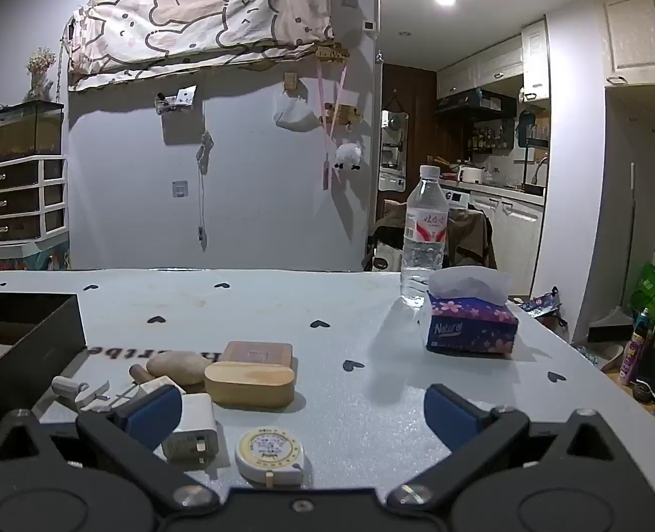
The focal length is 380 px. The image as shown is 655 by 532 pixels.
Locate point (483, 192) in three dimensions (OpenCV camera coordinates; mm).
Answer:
(1074, -515, 2414)

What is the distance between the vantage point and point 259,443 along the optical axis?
10.01 inches

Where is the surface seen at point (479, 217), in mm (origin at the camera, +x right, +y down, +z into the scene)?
(535, -176, 1248)

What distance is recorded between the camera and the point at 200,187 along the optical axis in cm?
122.2

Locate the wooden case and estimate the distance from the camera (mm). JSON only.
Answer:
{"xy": [250, 385], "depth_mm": 323}

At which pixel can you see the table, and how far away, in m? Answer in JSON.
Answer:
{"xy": [248, 298], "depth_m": 0.600}

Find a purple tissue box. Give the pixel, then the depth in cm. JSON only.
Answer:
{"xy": [470, 325], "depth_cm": 43.5}

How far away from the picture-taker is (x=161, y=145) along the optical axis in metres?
1.166

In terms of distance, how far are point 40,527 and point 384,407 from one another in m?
0.332

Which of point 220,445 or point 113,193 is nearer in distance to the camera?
point 220,445

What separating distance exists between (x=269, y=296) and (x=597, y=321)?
157.6 cm

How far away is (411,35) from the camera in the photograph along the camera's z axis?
2278 millimetres

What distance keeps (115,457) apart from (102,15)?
1530 millimetres

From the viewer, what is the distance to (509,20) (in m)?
1.685

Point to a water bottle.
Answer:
(423, 237)

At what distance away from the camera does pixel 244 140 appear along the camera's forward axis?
47.15 inches

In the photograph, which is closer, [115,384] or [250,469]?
[250,469]

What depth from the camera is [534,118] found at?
7.743ft

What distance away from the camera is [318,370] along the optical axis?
0.398 m

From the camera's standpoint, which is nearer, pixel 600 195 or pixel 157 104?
pixel 157 104

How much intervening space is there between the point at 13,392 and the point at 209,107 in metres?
1.125
